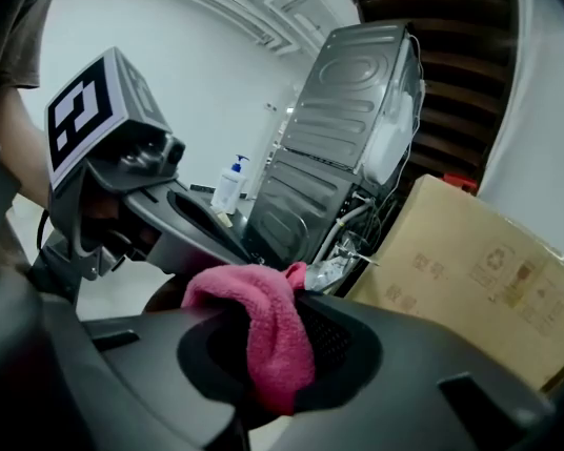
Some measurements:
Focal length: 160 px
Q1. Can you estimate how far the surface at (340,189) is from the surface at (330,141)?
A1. 21.4 cm

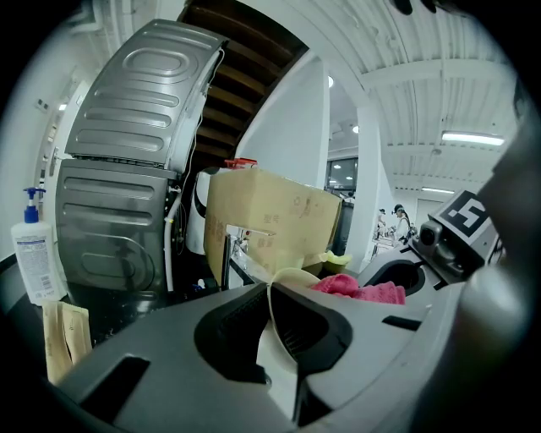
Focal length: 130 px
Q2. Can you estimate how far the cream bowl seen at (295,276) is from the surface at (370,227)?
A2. 148.0 cm

